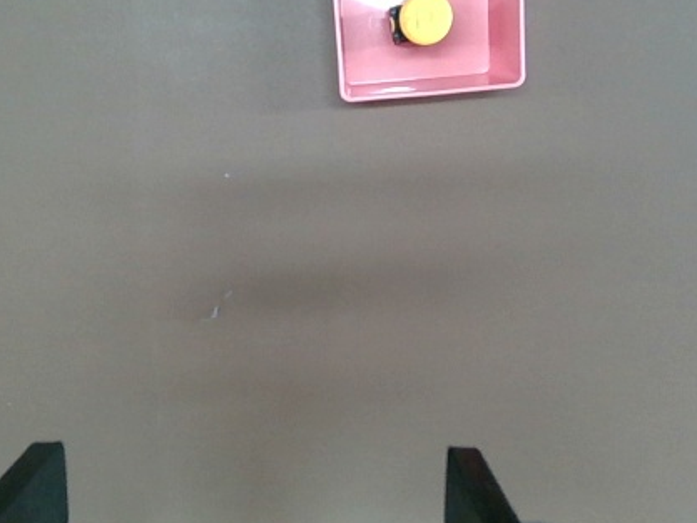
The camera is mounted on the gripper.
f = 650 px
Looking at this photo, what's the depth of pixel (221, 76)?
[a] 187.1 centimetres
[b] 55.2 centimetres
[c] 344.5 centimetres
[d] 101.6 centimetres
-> b
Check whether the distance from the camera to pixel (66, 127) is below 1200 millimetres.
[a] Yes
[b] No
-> a
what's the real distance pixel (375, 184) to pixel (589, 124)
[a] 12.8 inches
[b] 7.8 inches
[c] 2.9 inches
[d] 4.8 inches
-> b
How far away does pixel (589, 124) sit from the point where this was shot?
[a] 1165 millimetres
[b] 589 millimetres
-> b
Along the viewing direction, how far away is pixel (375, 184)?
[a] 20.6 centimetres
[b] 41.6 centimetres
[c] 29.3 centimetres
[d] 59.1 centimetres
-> d
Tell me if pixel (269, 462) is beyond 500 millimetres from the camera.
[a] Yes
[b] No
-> a
